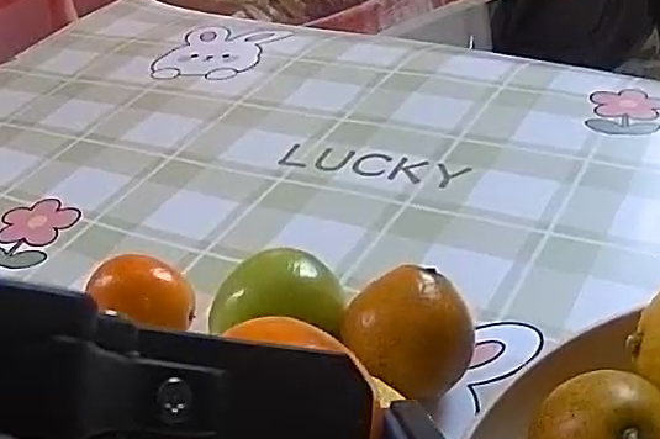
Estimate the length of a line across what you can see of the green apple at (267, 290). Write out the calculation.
Actual span ≈ 4.2 cm
Opposite edges: (216, 289), (343, 293)
Span in pixels = √((343 − 216)² + (293 − 289)²) = 127 px
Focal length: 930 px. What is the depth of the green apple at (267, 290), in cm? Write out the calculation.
Depth = focal length × actual span / span in pixels = 930 × 4.2 / 127 = 30.8 cm
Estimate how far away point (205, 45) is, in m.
0.590
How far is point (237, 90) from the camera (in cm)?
52.2
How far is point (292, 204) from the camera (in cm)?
41.2
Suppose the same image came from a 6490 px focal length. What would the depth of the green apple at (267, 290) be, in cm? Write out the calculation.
Depth = focal length × actual span / span in pixels = 6490 × 4.2 / 127 = 214.6 cm
